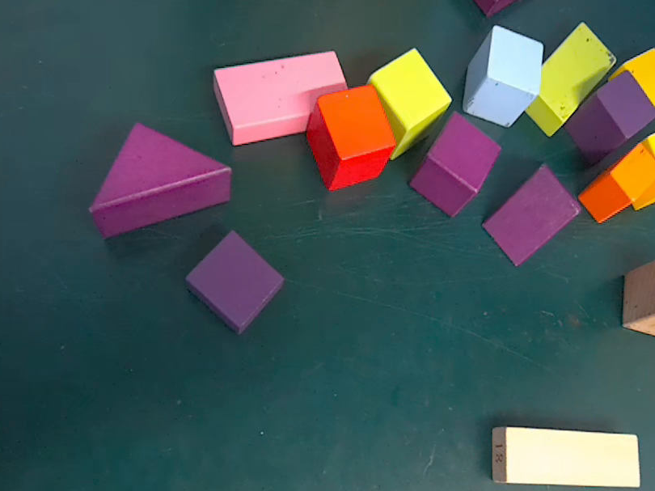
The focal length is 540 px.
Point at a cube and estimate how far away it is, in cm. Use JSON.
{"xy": [233, 281], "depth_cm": 23.1}
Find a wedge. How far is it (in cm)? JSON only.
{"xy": [156, 183], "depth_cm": 21.6}
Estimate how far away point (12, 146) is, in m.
0.230
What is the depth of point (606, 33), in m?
0.337
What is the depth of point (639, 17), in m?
0.348
